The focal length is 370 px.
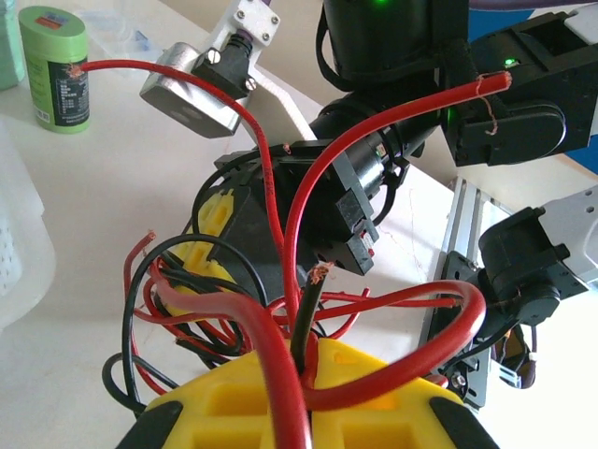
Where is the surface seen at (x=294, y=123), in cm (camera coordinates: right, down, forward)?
(-0.2, -4.9, 18.0)

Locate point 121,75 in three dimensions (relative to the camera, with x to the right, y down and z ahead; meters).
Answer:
(-0.232, -0.194, 0.476)

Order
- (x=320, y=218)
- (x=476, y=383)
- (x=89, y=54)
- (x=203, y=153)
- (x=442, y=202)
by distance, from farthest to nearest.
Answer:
1. (x=442, y=202)
2. (x=89, y=54)
3. (x=203, y=153)
4. (x=476, y=383)
5. (x=320, y=218)

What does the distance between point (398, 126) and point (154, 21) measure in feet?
1.81

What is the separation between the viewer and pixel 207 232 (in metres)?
0.18

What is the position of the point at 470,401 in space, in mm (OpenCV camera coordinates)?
(168, 175, 359)

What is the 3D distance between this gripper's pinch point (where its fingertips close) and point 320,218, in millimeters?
93

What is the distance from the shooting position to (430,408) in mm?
61

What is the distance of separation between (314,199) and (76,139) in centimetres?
32.9

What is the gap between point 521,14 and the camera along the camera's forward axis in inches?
19.61

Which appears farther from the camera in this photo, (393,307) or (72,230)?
(393,307)

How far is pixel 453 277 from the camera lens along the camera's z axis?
465mm

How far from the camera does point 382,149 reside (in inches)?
8.27

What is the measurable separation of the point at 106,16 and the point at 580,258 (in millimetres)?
652

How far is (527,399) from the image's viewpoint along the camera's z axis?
39.9cm

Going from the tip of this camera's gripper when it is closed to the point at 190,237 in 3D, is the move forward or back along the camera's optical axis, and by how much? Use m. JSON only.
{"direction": "forward", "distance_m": 0.072}

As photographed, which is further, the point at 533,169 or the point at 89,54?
the point at 533,169

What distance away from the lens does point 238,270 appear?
6.62 inches

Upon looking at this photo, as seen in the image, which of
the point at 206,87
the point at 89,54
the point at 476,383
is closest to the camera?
the point at 206,87

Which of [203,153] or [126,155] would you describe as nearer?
[126,155]

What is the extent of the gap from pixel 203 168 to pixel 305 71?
0.35 metres

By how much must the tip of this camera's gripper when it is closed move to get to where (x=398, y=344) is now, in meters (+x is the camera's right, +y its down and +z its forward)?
(0.100, 0.089, 0.282)

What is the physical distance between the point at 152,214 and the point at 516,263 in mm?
344

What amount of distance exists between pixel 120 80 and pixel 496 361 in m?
0.57

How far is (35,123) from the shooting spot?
1.232 ft

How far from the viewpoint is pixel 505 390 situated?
0.39m

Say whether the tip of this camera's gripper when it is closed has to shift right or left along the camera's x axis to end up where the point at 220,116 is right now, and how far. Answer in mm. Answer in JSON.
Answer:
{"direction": "left", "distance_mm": 39}
